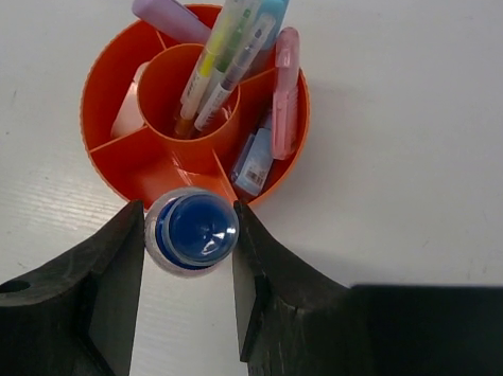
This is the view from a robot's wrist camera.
Measured from the camera, the blue cap located at (x=196, y=228) is 13.2 cm away.
Measured from the camera, the organizer located at (x=142, y=164) is 32.1 cm away.
Measured from the camera, the pink highlighter located at (x=283, y=132) is 26.6 cm away.
The blue cap located at (x=196, y=228) is roughly 2.6 cm across.
